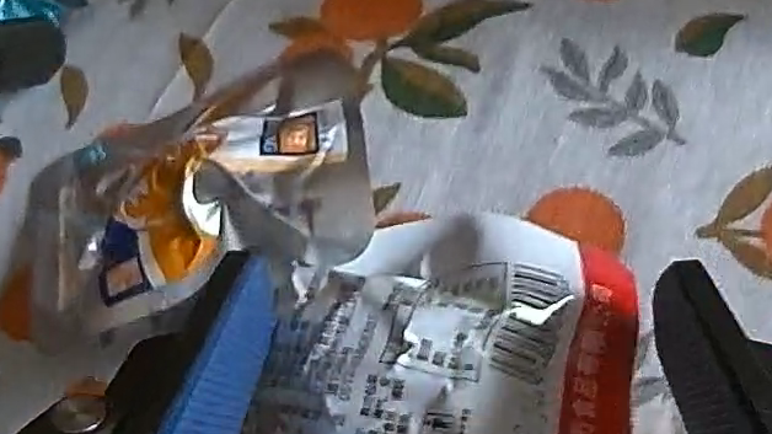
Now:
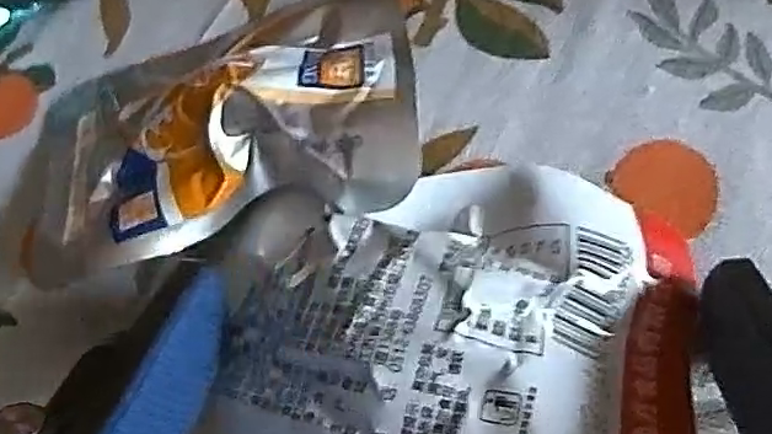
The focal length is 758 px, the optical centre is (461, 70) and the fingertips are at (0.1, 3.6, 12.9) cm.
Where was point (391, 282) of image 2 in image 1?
[342, 322]
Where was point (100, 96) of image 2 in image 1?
[77, 172]
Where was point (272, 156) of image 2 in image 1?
[241, 220]
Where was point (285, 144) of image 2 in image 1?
[253, 209]
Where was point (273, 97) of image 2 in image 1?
[239, 167]
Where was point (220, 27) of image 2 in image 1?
[173, 99]
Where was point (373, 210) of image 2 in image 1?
[335, 263]
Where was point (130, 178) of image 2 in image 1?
[114, 247]
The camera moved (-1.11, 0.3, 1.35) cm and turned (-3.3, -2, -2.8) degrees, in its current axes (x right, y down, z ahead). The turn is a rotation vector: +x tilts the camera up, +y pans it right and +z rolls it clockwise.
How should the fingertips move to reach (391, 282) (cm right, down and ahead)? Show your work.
Same point in image 1: (342, 322)
Lens distortion: too large to triangulate
Depth ≈ 10.2 cm
Right of the camera = (x - centre x) · depth / focal length = (391 - 461) · 10.2 / 758 = -0.9 cm
Down from the camera = (y - centre y) · depth / focal length = (282 - 70) · 10.2 / 758 = 2.9 cm
Offset = (right, down, depth) - fingertips = (-0.9, 2.9, 10.2) - (0.1, 3.6, 12.9) = (-1.0, -0.7, -2.7) cm
Between the fingers? maybe
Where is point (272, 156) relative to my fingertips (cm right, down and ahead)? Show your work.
Same point in image 1: (241, 220)
Lens distortion: too large to triangulate
Depth ≈ 12.0 cm
Right of the camera = (x - centre x) · depth / focal length = (272 - 461) · 12.0 / 758 = -3.0 cm
Down from the camera = (y - centre y) · depth / focal length = (156 - 70) · 12.0 / 758 = 1.4 cm
Offset = (right, down, depth) - fingertips = (-3.0, 1.4, 12.0) - (0.1, 3.6, 12.9) = (-3.1, -2.2, -0.9) cm
Between the fingers? no
